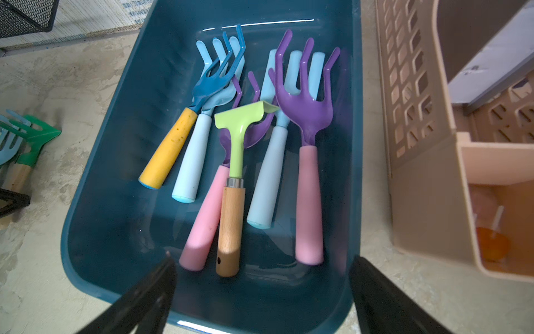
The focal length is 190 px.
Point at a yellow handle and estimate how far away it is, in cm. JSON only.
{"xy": [173, 144], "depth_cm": 23.4}
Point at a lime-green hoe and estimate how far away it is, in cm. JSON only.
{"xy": [237, 138], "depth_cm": 19.5}
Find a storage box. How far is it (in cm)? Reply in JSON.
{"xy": [95, 203], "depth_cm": 18.7}
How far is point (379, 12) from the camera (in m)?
0.254
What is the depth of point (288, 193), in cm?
21.2
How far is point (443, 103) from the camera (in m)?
0.124
